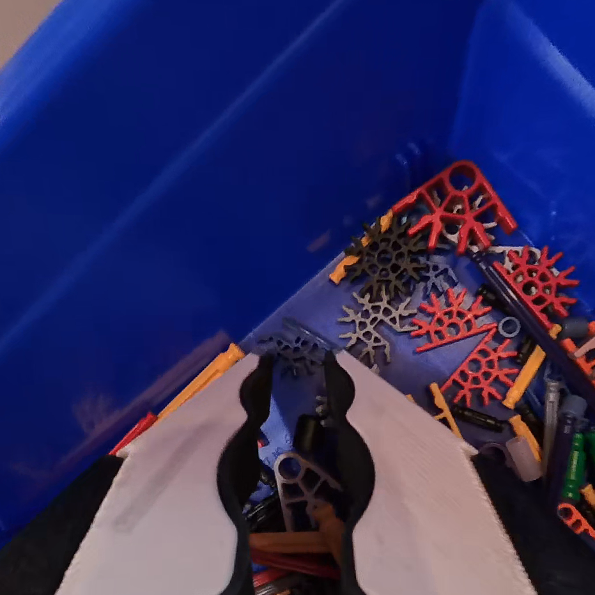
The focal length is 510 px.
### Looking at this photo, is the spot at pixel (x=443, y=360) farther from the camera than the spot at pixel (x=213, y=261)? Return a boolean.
True

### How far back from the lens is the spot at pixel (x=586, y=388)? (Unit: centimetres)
12.8

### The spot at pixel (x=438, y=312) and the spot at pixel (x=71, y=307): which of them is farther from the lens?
spot at pixel (x=438, y=312)

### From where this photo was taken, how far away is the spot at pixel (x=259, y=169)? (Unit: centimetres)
10.3

